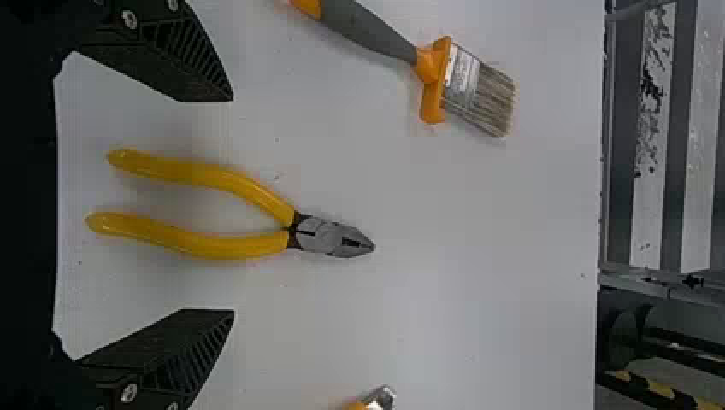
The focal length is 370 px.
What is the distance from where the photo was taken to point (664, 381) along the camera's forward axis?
75.24 inches

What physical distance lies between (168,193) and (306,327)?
0.388 feet

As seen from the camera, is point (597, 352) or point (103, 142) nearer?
point (103, 142)

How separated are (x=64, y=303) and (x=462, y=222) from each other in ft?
0.876

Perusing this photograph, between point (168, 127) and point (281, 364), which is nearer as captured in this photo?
point (168, 127)

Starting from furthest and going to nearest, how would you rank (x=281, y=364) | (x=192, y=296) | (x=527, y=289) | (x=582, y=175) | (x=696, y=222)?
(x=696, y=222) → (x=582, y=175) → (x=527, y=289) → (x=281, y=364) → (x=192, y=296)

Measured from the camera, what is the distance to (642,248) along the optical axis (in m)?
2.191

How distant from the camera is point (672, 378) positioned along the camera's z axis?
1.904 m

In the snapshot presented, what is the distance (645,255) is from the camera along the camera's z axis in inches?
87.11

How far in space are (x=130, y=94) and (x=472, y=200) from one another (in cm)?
25.6

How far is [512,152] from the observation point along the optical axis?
347mm

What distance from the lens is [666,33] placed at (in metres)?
2.231

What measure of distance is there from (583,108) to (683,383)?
7.307ft

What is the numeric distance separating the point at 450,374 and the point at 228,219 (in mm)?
228

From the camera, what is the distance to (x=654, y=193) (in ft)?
7.353

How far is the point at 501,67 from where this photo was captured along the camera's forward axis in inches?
13.18

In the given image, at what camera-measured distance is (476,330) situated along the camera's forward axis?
330 millimetres

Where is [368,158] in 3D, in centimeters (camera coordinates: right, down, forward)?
(0.0, -3.2, 26.4)

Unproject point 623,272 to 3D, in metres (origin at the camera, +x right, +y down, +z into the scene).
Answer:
(0.978, 0.266, 1.413)

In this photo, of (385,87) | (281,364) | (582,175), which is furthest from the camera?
(582,175)

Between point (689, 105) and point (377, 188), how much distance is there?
10.290 feet

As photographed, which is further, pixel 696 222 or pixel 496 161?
pixel 696 222

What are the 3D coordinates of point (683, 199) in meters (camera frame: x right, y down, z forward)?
(2.116, -0.029, 2.474)
